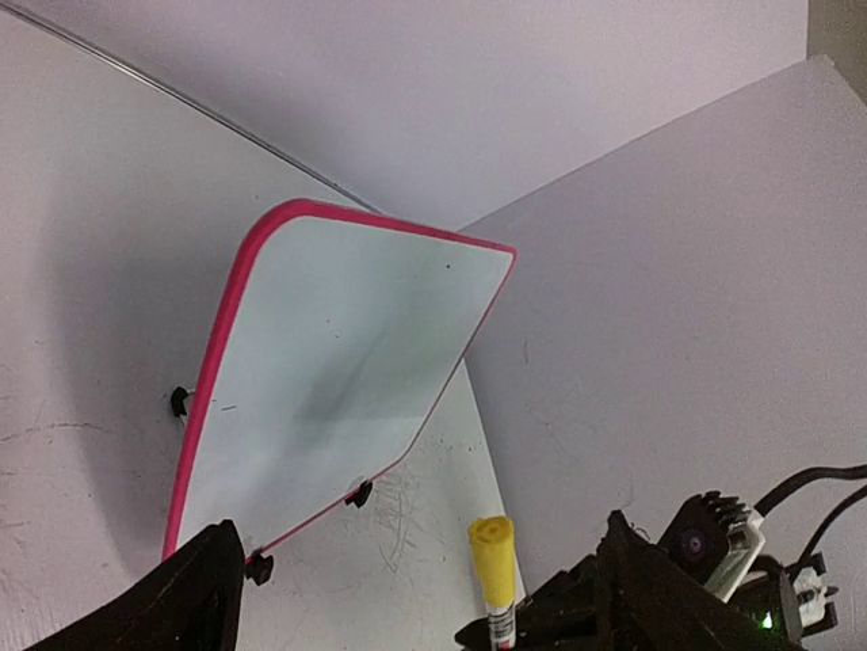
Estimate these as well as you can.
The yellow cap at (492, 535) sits 0.031 m from the gripper's fingertips.
